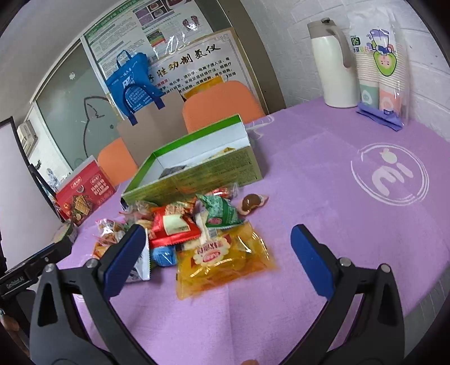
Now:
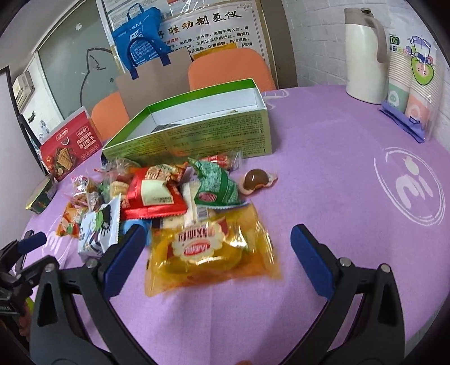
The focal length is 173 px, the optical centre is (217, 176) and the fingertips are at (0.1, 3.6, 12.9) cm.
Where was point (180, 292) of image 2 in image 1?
[203, 294]
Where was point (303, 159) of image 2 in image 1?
[288, 178]
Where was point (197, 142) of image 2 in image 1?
[201, 180]
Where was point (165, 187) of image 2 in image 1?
[182, 219]
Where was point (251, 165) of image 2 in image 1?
[246, 191]
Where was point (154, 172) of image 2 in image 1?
[171, 209]
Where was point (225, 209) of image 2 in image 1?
[229, 228]
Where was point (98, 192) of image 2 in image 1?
[124, 230]
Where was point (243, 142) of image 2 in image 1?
[237, 174]
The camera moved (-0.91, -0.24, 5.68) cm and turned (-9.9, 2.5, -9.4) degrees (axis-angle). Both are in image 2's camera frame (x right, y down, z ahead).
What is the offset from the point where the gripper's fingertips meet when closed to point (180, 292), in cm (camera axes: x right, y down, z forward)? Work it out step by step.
Match in image 1: (203, 294)
Lens distortion: too large to triangulate
Depth ≈ 12.5 cm
Right of the camera ≈ -3.3 cm
Down from the camera ≈ 10.2 cm
From the fingertips = (right, down, depth) - fingertips = (-3.3, 10.2, 12.5) - (0.1, 3.6, 12.9) = (-3.4, 6.6, -0.4) cm
Would closing now pinch that exact spot? no
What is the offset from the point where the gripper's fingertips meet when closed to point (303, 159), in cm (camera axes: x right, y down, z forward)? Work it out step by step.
Match in image 1: (288, 178)
Lens distortion: too large to triangulate
Depth ≈ 20.7 cm
Right of the camera ≈ 11.3 cm
Down from the camera ≈ -2.3 cm
From the fingertips = (right, down, depth) - fingertips = (11.3, -2.3, 20.7) - (0.1, 3.6, 12.9) = (11.2, -5.9, 7.8) cm
Would closing now pinch that exact spot? no
